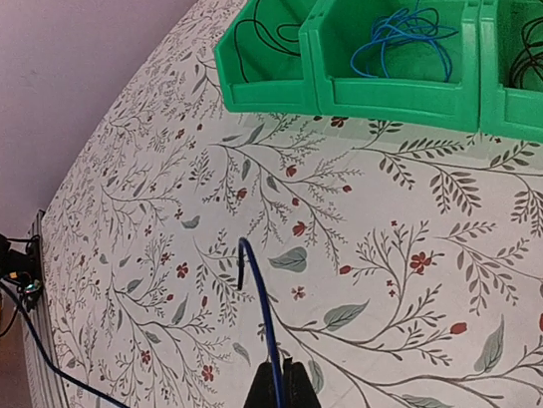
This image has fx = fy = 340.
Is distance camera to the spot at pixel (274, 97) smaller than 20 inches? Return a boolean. True
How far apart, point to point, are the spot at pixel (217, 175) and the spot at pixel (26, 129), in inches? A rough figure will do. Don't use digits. Twenty-five inches
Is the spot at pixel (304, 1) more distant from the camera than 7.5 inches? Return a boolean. True
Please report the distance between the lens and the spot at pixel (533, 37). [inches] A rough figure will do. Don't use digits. Seven inches
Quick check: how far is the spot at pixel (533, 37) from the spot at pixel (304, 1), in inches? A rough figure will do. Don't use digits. Ten inches
